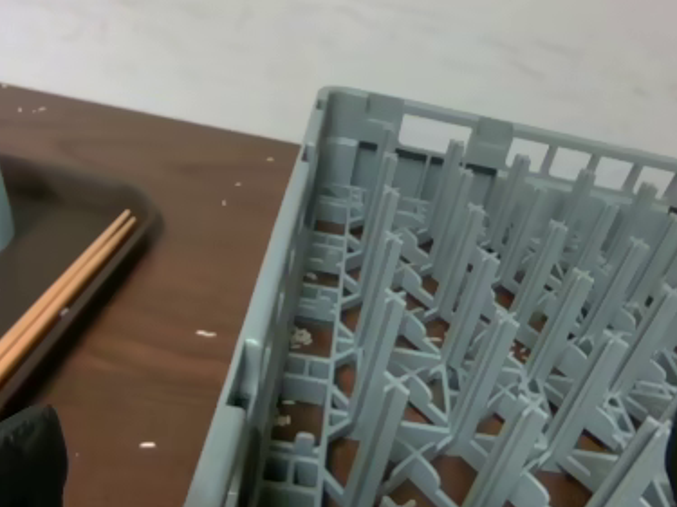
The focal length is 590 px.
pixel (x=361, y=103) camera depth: 441 mm
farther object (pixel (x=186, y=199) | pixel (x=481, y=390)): Pixel (x=186, y=199)
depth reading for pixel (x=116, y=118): 579 mm
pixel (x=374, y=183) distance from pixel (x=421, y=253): 65 mm
